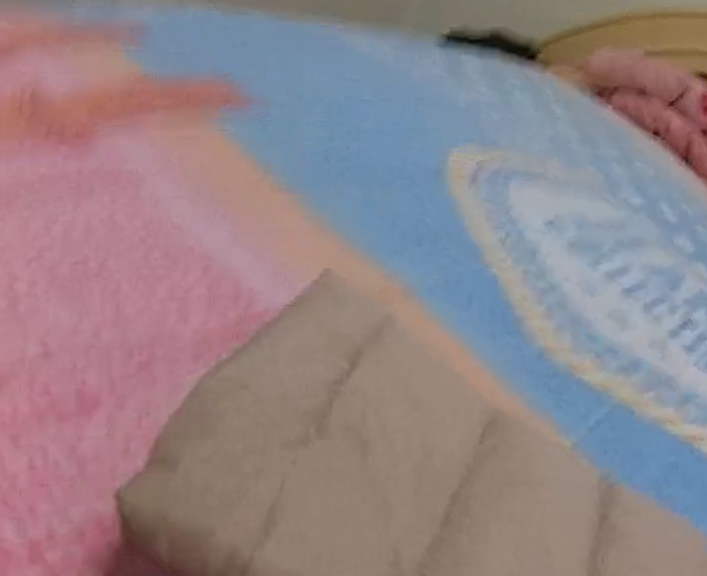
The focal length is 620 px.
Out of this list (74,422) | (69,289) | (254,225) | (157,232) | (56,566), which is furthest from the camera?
(254,225)

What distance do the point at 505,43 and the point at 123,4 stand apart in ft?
4.44

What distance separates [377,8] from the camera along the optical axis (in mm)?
1856

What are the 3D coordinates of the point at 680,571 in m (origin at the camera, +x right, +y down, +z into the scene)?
(0.098, 0.079, 0.150)

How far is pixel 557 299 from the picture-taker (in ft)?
0.91

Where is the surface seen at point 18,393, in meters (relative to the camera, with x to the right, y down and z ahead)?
(-0.076, 0.020, 0.124)

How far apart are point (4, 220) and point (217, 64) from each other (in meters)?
0.22

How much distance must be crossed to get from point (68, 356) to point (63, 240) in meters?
0.05

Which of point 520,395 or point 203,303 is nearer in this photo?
point 203,303

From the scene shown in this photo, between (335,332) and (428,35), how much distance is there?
1983mm

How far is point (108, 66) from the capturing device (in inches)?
11.57

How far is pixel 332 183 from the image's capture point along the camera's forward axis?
10.77 inches

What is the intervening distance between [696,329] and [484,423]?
9.84 inches

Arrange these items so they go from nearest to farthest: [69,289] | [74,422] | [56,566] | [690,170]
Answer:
[56,566] < [74,422] < [69,289] < [690,170]

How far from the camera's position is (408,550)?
0.377 feet

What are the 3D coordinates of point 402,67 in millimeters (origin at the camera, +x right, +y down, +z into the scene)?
(41, -201, 530)

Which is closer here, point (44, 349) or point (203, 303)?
point (44, 349)

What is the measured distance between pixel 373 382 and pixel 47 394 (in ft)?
0.25

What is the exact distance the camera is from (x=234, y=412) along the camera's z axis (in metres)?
0.12

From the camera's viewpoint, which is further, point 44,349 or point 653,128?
point 653,128

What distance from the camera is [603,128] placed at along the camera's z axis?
2.595ft

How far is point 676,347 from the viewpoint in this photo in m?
0.30

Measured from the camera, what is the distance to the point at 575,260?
1.071ft
